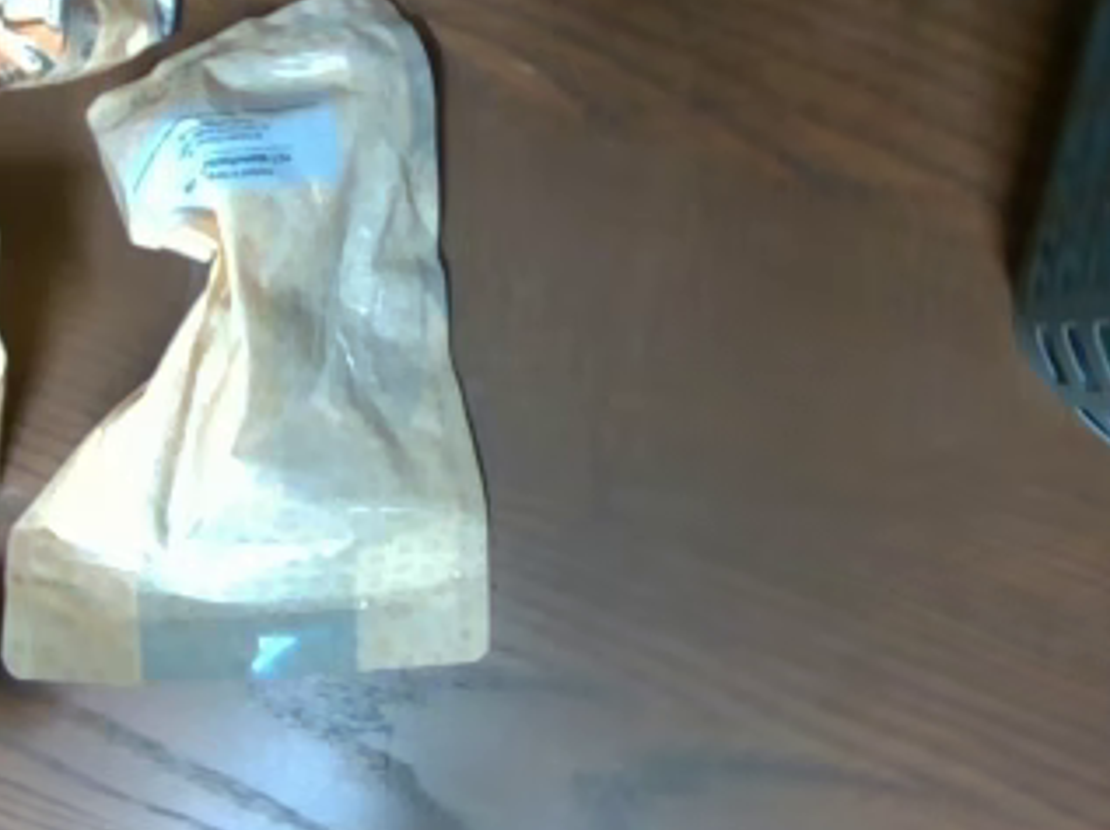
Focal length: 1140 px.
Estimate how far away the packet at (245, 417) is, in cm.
36.9
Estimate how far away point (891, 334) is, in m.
0.38
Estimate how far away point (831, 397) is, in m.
0.38
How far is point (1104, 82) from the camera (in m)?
0.34
